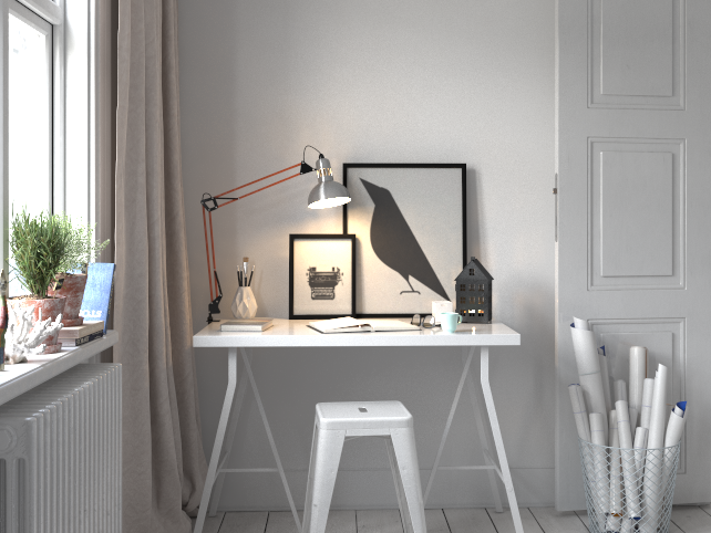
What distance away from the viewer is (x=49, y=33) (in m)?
2.94

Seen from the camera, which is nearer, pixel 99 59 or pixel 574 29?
pixel 99 59

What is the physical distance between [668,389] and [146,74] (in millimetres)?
2340

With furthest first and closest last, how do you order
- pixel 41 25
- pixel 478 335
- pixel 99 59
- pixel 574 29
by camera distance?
1. pixel 574 29
2. pixel 478 335
3. pixel 99 59
4. pixel 41 25

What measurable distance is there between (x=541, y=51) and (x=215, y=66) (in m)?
1.31

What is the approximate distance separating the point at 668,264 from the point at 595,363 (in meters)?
0.53

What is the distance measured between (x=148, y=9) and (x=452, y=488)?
2.19 meters

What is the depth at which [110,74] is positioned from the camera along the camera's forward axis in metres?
3.19

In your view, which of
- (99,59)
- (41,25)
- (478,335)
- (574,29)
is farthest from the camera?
(574,29)

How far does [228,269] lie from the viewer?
395cm

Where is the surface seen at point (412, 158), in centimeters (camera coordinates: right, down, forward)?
(23, -44, 394)

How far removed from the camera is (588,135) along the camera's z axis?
12.5 ft

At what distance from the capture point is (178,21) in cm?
390

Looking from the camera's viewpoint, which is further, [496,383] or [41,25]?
[496,383]

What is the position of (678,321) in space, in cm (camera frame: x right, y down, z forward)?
(129, 22, 391)

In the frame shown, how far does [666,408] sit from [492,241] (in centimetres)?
93

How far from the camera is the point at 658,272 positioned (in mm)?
3879

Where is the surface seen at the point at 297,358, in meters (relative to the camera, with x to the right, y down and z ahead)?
(-0.23, 0.37, 3.97)

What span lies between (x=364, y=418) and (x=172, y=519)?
0.82 meters

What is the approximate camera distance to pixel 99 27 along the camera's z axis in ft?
10.0

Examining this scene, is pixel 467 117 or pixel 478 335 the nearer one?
pixel 478 335

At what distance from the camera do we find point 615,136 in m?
3.83

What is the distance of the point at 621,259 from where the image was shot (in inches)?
152
